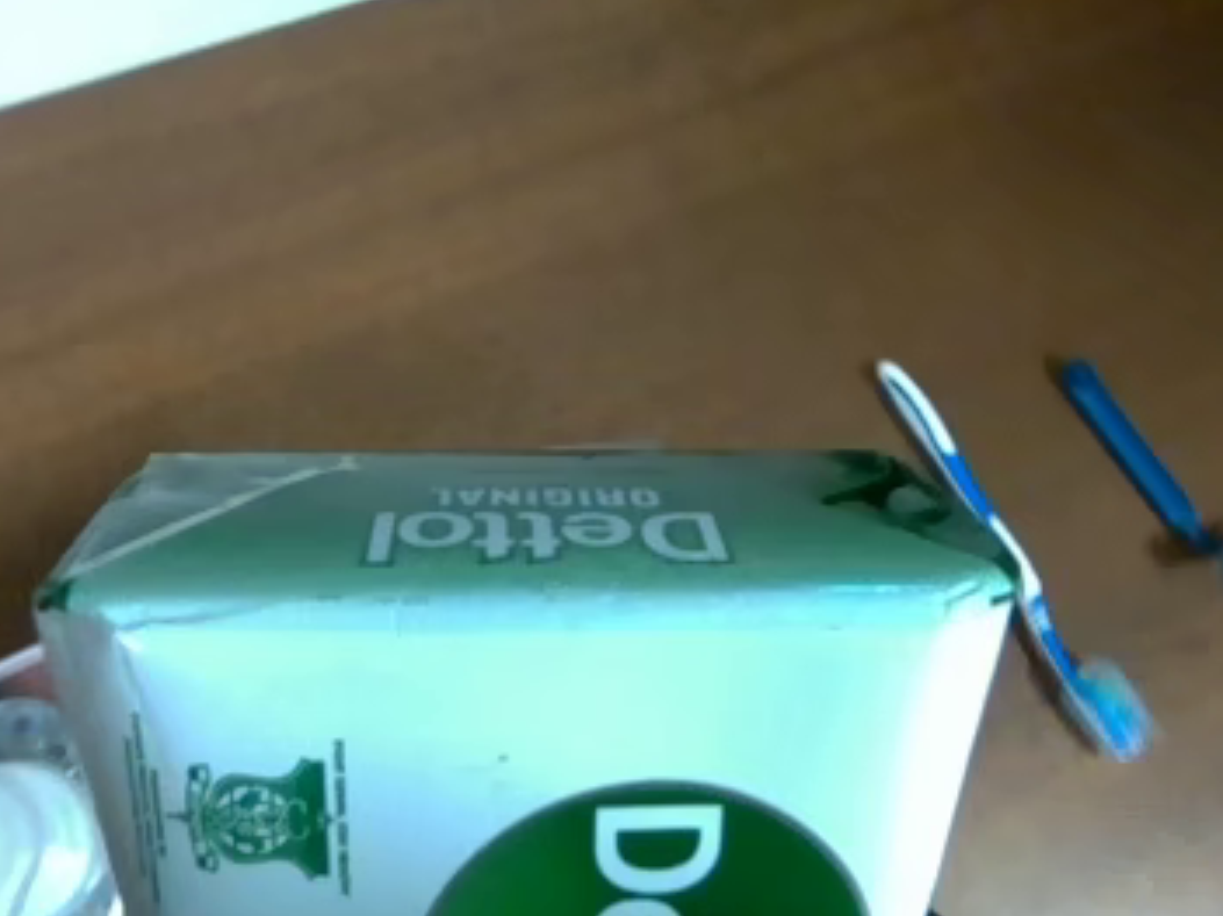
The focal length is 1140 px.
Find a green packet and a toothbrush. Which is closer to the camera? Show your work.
Green packet: pixel (527, 712), depth ≈ 6.2 cm
Toothbrush: pixel (1109, 715), depth ≈ 46.6 cm
Comparison: 6.2 < 46.6
Closer to the camera: green packet
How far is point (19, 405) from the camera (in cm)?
44.0
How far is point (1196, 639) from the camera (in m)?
0.487
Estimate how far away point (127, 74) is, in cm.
48.9
